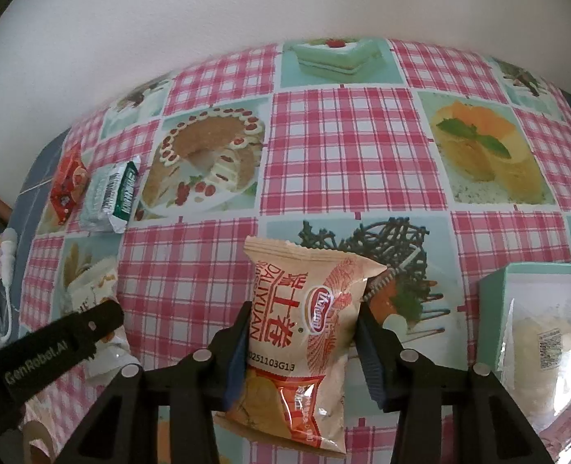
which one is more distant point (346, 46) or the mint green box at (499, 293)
Point (346, 46).

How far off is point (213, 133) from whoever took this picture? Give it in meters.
Its depth is about 0.198 m.

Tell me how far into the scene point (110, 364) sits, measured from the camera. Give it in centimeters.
11.6 cm from the camera.

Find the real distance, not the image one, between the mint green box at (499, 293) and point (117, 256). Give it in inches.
It's about 10.0 in.

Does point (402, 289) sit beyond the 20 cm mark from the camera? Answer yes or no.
no

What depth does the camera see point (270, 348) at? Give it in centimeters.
8.5 cm.

